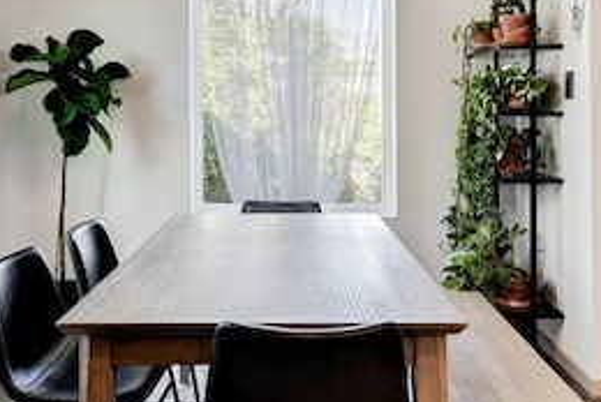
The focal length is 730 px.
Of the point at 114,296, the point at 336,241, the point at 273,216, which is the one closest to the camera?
the point at 114,296

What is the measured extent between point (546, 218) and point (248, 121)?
1750 millimetres

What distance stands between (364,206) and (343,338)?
2830 millimetres

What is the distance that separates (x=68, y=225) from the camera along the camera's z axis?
447cm

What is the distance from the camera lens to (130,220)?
4.48 metres

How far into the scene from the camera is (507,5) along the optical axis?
365cm

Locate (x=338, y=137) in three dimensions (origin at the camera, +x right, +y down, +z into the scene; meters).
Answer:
(0.23, -0.39, 4.27)

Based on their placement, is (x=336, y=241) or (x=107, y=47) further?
(x=107, y=47)

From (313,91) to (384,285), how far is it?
2.34 metres

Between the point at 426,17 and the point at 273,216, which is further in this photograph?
the point at 426,17

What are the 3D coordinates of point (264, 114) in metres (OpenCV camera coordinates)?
(-0.21, -0.52, 4.25)

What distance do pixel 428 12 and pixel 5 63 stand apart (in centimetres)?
242

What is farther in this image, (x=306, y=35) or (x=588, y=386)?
(x=306, y=35)

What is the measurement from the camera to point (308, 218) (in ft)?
10.4

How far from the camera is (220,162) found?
434 cm

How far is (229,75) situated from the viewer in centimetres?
425

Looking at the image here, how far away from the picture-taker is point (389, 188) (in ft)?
14.4

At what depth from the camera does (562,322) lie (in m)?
3.73

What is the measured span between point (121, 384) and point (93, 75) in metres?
2.20

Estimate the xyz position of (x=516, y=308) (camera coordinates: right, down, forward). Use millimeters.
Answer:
(1081, 519, 3713)

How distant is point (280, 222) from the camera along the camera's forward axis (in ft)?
9.95

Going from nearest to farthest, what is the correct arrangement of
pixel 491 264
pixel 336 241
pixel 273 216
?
pixel 336 241 < pixel 273 216 < pixel 491 264

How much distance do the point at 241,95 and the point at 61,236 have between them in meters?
1.29
